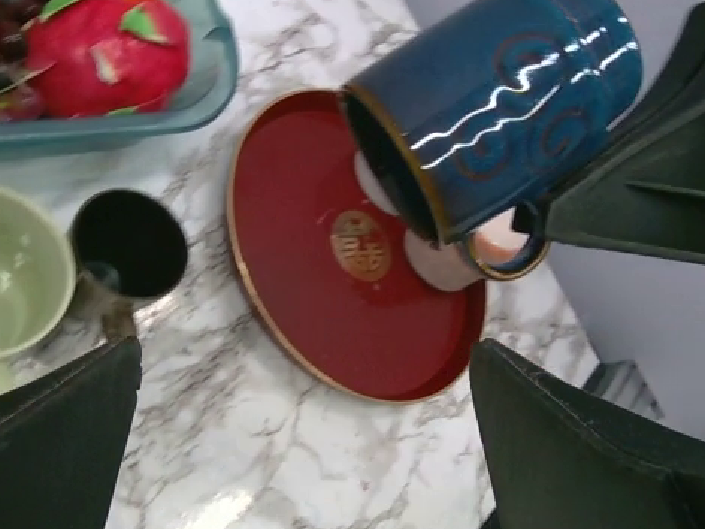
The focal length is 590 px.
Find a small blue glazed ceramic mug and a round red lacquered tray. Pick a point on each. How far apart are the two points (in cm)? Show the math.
Small blue glazed ceramic mug: at (501, 97), depth: about 16.3 cm
Round red lacquered tray: at (329, 278), depth: about 51.4 cm
Offset in the image plane: about 7.0 cm
Depth offset = 51.4 - 16.3 = 35.1 cm
Straight-line distance = sqrt(offset in the image plane^2 + depth offset^2) = sqrt(7.0^2 + 35.1^2) = 35.8 cm
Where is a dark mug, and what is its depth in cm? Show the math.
Pixel: (130, 247)
Opposite edges: (82, 315), (158, 203)
Apparent size = sqrt((158 - 82)^2 + (315 - 203)^2) = 135 px
Real size: about 8.1 cm
Distance from the camera = focal length * real size / apparent size = 590 * 8.1 / 135 = 35.4 cm
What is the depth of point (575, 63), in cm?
16.3
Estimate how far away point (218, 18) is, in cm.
42.5
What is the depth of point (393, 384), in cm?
51.9
